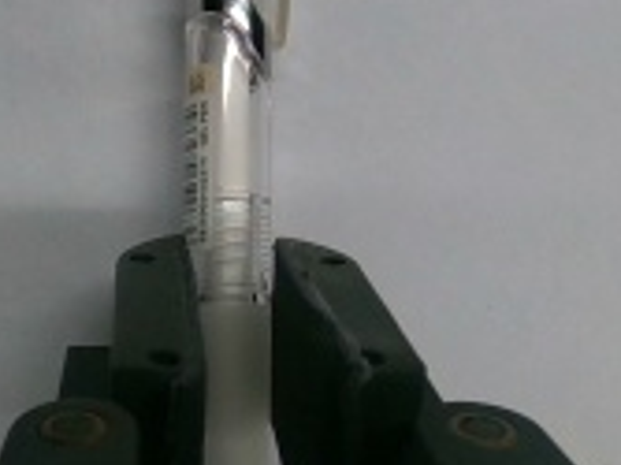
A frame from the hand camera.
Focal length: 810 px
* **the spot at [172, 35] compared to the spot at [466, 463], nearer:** The spot at [466, 463].
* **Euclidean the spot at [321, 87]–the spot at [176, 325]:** 6 cm.
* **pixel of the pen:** [228, 303]
